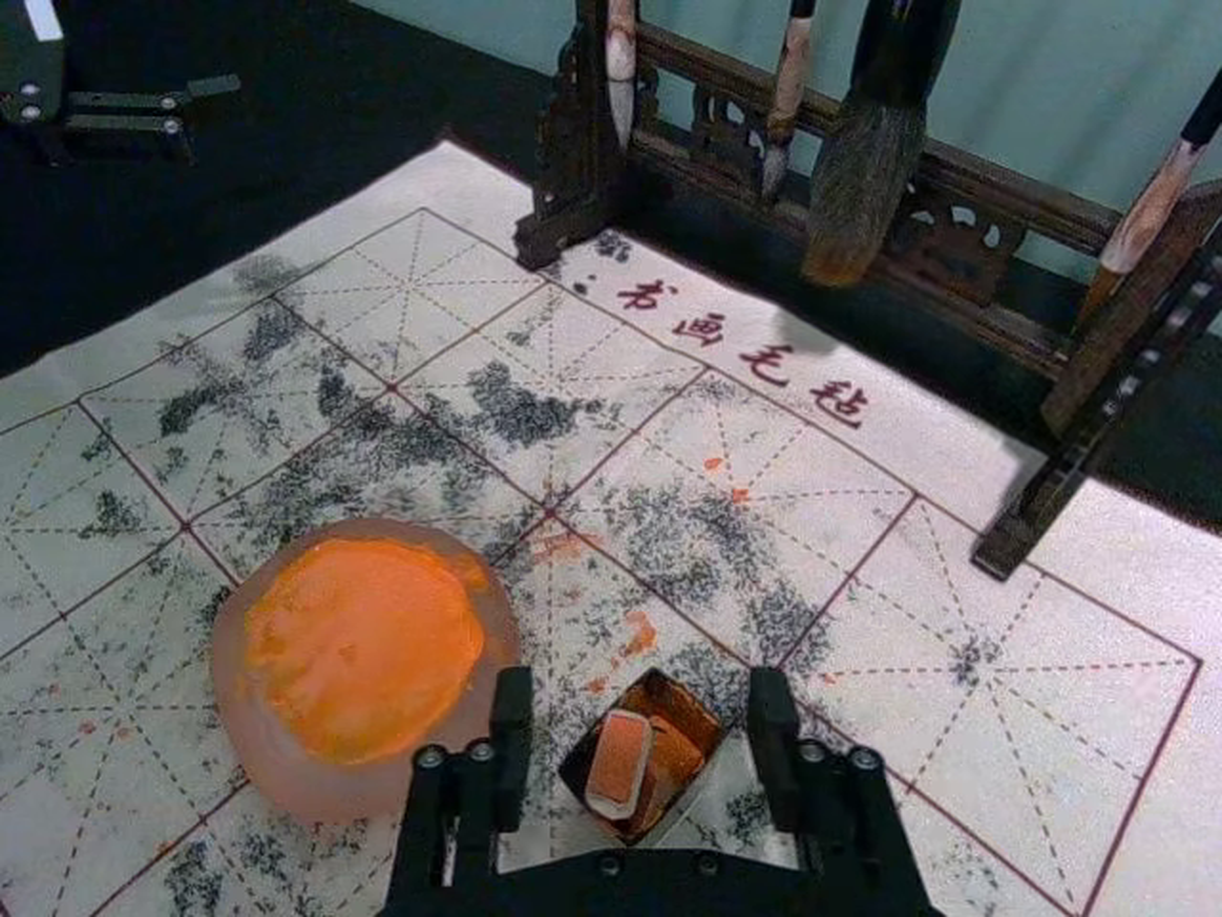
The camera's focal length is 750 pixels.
From the ink dish at column 251, row 709 to the mat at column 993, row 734 it is 0.227 m.
Measured across, the small orange-ended block comes to 0.012 m.
The longest measurement of the small orange-ended block is around 0.023 m.
